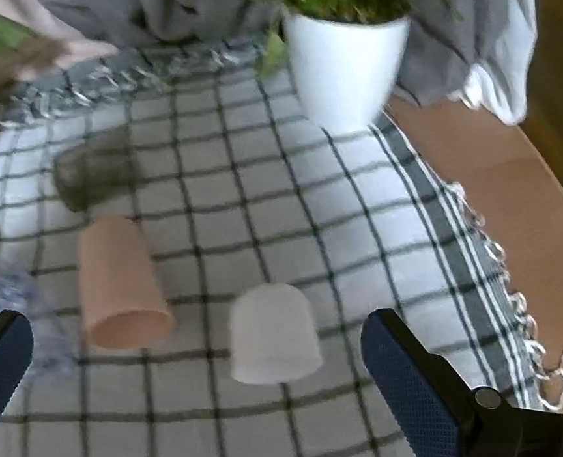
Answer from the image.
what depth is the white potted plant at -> 375 mm
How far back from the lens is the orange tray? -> Orange tray not visible
